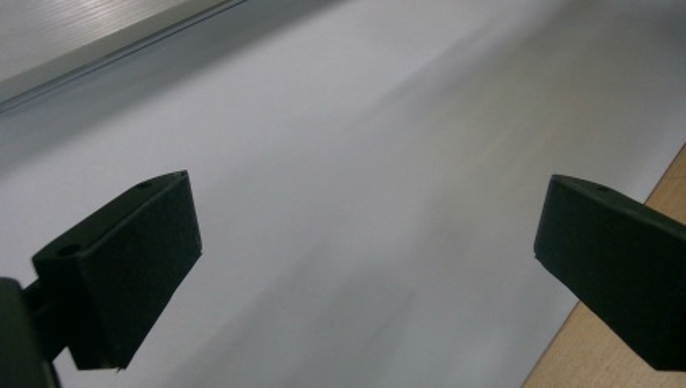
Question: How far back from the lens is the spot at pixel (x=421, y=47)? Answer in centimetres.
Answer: 21.0

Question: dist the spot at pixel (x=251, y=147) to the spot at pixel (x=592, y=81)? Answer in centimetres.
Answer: 19.1

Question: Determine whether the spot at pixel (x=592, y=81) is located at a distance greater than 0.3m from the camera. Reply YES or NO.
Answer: NO

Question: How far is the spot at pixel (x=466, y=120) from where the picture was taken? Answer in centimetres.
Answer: 17.9

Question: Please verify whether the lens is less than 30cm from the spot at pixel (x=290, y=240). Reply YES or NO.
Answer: YES

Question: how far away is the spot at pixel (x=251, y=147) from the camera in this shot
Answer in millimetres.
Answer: 167

